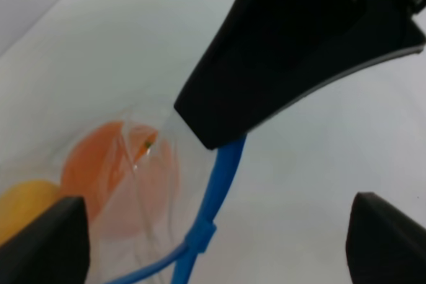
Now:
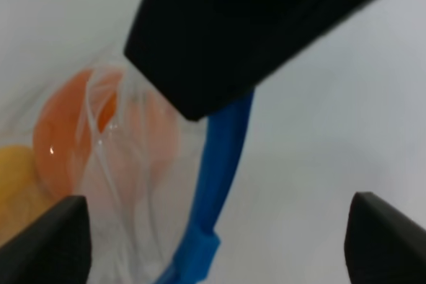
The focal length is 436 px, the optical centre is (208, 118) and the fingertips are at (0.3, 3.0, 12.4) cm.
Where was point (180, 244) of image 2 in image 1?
[191, 228]
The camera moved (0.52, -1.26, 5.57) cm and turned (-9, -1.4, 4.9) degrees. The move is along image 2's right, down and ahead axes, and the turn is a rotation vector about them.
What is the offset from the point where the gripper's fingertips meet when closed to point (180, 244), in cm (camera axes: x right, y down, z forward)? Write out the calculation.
Same point in image 1: (191, 228)
Lens distortion: small
With the camera's turn undone = (191, 228) rotated by (9, 1.4, -4.9) degrees = (208, 158)
Parallax in y = 158 - 244 = -86 px
Pixels from centre = 158 - 118 = 40 px
Depth = (focal length * move down - pixels from centre * move ahead) / parallax = (436 * (-1.26) - 40 * 5.57) / (-86) = (-549.36 - 222.8) / (-86) = -772.16 / (-86) = 9.0 cm
Right of the camera = (x - centre x) * depth / focal length = (180 - 208) * 9.0 / 436 = -0.6 cm
Down from the camera = (y - centre y) * depth / focal length = (244 - 118) * 9.0 / 436 = 2.6 cm
Offset = (right, down, depth) - fingertips = (-0.6, 2.6, 9.0) - (0.3, 3.0, 12.4) = (-0.9, -0.4, -3.4) cm
Would closing now pinch that exact spot? maybe
